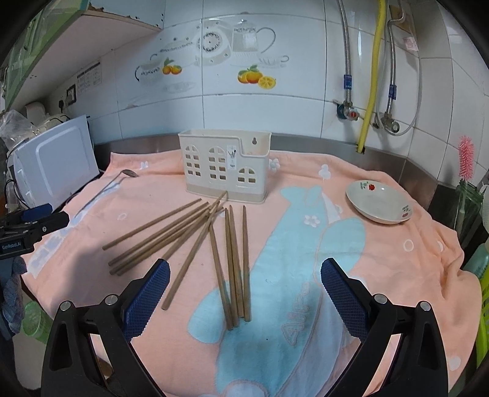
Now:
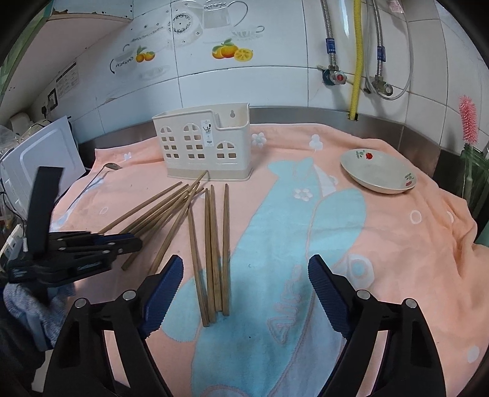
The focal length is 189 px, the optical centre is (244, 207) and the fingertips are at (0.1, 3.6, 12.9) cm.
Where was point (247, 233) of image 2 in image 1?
[264, 252]
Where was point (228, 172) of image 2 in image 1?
[246, 194]
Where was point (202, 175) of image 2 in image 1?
[222, 195]
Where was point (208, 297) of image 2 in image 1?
[232, 305]
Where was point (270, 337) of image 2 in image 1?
[284, 339]
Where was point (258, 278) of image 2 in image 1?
[274, 291]
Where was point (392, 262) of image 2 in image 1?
[385, 283]
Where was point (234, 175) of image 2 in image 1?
[251, 198]
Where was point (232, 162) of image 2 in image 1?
[251, 186]
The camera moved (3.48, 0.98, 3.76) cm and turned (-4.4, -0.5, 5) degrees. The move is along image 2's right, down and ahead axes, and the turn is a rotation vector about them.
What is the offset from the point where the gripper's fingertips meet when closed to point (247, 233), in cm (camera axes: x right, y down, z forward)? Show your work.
Match in image 1: (264, 252)
Lens distortion: small
Without the rotation = (264, 252) rotated by (4.4, 0.5, -5) degrees = (269, 235)
Parallax in x = 269 - 247 = 22 px
Pixels from centre = 269 - 244 = 25 px
Depth = (focal length · move right - pixels from centre · move ahead) / parallax = (189 · 3.48 - 25 · 3.76) / 22 = (657.72 - 94) / 22 = 563.72 / 22 = 25.6 cm
Right of the camera = (x - centre x) · depth / focal length = (247 - 244) · 25.6 / 189 = 0.4 cm
Down from the camera = (y - centre y) · depth / focal length = (233 - 207) · 25.6 / 189 = 3.5 cm
From the fingertips = (right, down, depth) - fingertips = (0.4, 3.5, 25.6) - (0.1, 3.6, 12.9) = (0.3, -0.1, 12.7) cm
If I closed now, would that point be between the fingertips? no
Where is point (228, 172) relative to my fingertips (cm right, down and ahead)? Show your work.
Match in image 1: (246, 194)
Lens distortion: small
Without the rotation = (246, 194) rotated by (4.4, 0.5, -5) degrees = (246, 179)
Parallax in x = 246 - 228 = 18 px
Pixels from centre = 246 - 244 = 2 px
Depth = (focal length · move right - pixels from centre · move ahead) / parallax = (189 · 3.48 - 2 · 3.76) / 18 = (657.72 - 7.52) / 18 = 650.2 / 18 = 36.1 cm
Right of the camera ≈ -3.0 cm
Down from the camera ≈ -6.9 cm
From the fingertips = (right, down, depth) - fingertips = (-3.0, -6.9, 36.1) - (0.1, 3.6, 12.9) = (-3.1, -10.5, 23.2) cm
If I closed now, would that point be between the fingertips? no
